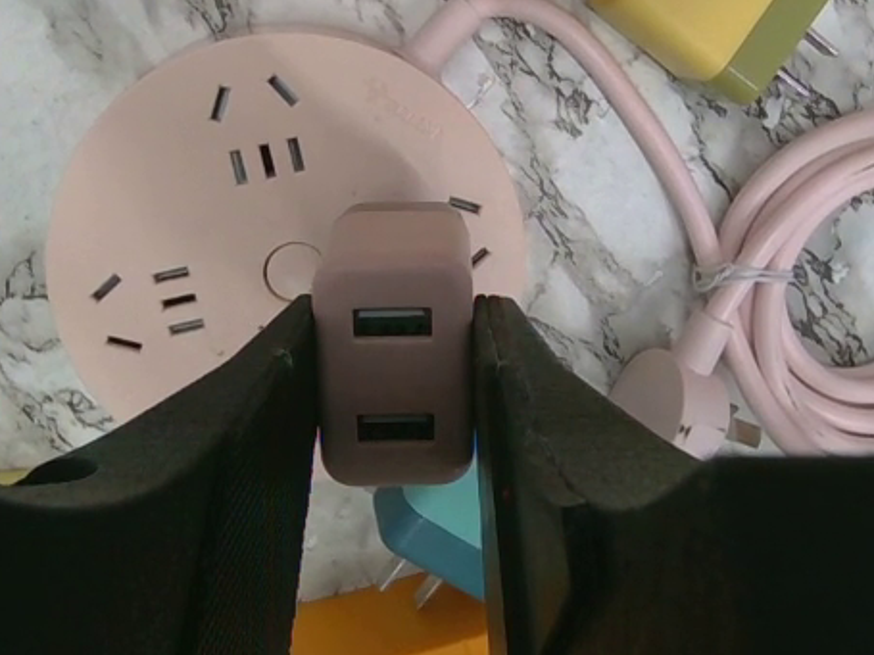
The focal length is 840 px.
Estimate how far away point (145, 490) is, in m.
0.065
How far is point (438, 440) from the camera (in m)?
0.133
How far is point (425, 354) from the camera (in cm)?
13.1
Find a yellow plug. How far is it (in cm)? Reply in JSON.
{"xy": [717, 16], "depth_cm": 19.4}
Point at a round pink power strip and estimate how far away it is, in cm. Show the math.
Pixel: (281, 127)
Endpoints: (47, 270), (483, 131)
Apparent size = √((483 - 47)² + (270 - 131)²) = 458 px
Physical size ≈ 10.0 cm
Distance from the camera = focal length · physical size / apparent size = 840 · 10.0 / 458 = 18.3 cm
